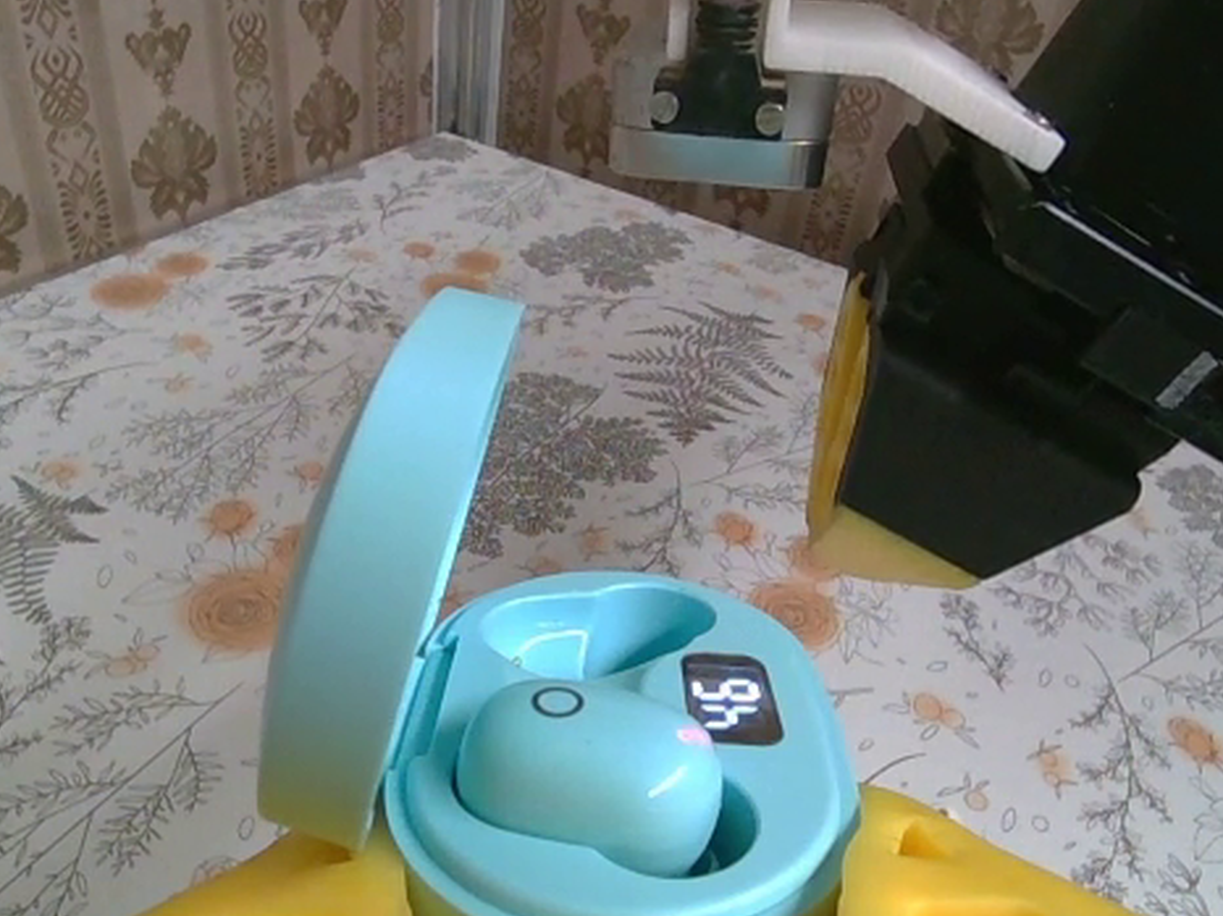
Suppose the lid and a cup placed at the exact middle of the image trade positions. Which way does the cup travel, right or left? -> left
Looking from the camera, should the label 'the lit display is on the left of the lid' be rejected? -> yes
